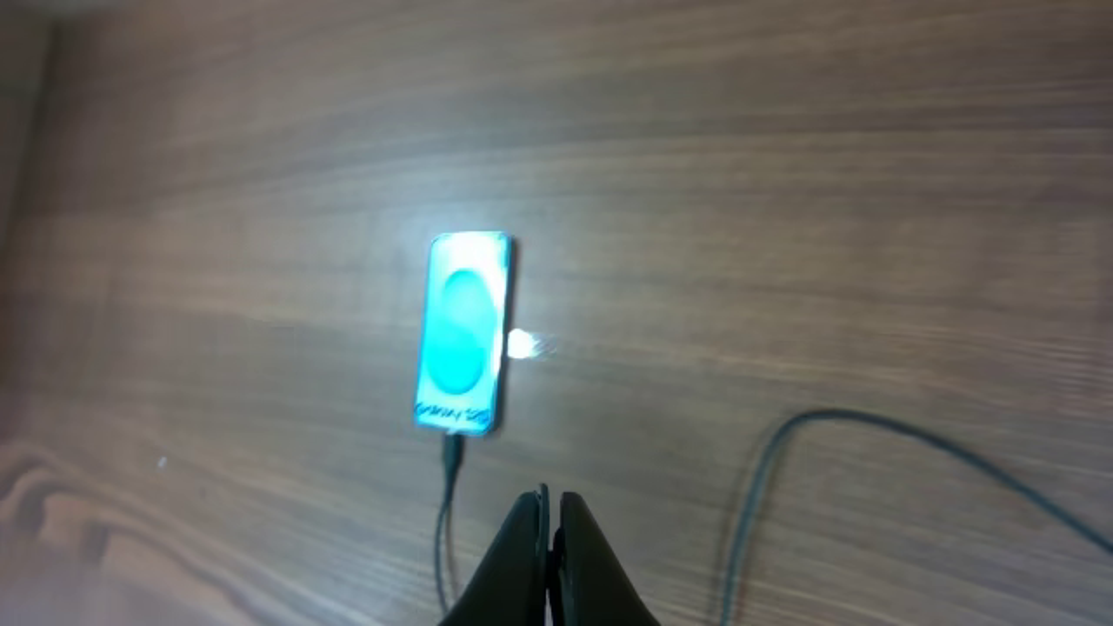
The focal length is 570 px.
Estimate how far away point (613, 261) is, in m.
0.386
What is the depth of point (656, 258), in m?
0.374
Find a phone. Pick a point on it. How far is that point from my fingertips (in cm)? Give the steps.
Where the fingertips would meet: pixel (549, 518), depth: about 9.5 cm
Phone: pixel (470, 254), depth: about 42.5 cm
Forward = object depth - fingertip depth = 42.5 - 9.5 = 33.0 cm
Right of the fingertips: about -6.0 cm
Down from the fingertips: about -7.7 cm
Total distance = sqrt(forward^2 + right^2 + down^2) = sqrt(33.0^2 + (-6.0)^2 + (-7.7)^2) = 34.4 cm
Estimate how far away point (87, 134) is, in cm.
69.1
